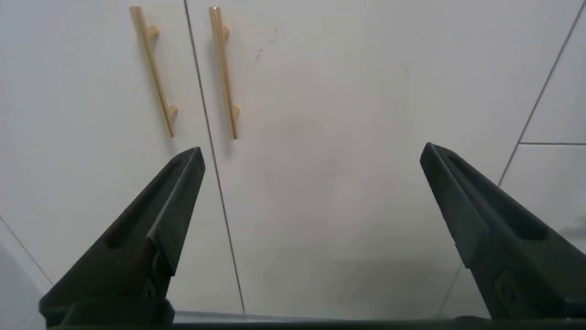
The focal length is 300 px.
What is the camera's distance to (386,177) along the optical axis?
40.7 centimetres

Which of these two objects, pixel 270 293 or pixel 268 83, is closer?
pixel 268 83

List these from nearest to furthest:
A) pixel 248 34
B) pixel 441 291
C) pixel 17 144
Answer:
pixel 248 34 < pixel 17 144 < pixel 441 291

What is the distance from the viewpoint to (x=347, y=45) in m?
0.311

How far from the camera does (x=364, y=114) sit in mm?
355

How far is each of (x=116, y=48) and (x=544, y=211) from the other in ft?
1.989

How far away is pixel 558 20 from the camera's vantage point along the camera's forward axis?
28.7cm

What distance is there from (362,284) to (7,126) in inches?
23.76

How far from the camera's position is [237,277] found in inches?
22.41

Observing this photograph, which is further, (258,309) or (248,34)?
(258,309)

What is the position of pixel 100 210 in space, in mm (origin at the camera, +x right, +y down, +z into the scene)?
(-314, 69, 481)

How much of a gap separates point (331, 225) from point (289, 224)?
0.066 m

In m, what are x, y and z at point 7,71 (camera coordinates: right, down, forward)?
(-0.341, -0.115, 0.353)

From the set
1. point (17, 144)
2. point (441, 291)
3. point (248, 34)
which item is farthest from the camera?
point (441, 291)

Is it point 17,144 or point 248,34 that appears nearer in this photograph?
point 248,34

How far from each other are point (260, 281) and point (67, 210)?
0.354 metres

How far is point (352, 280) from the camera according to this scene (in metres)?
0.552

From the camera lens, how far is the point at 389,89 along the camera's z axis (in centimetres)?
33.6

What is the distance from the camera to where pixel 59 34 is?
1.058 feet

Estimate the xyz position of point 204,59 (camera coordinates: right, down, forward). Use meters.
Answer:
(-0.098, -0.120, 0.329)

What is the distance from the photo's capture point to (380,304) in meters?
0.593

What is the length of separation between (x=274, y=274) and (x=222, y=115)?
32.6cm

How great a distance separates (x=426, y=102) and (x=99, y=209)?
508mm
